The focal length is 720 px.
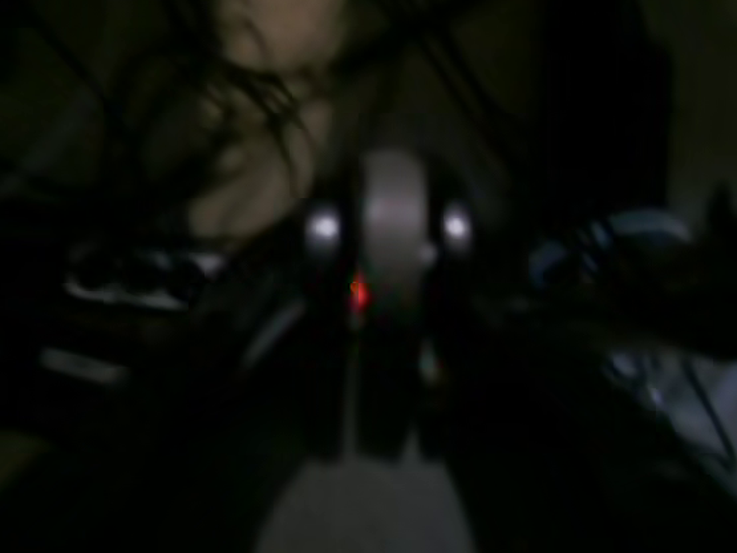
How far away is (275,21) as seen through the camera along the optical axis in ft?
1.72

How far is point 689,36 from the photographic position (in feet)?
1.74

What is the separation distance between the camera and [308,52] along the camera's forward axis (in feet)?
1.72

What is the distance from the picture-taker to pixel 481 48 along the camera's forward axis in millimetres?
528

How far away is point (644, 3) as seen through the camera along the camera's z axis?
530 millimetres

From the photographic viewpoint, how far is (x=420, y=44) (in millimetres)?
528

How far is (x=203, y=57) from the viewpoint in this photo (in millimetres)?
519

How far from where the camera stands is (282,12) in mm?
524
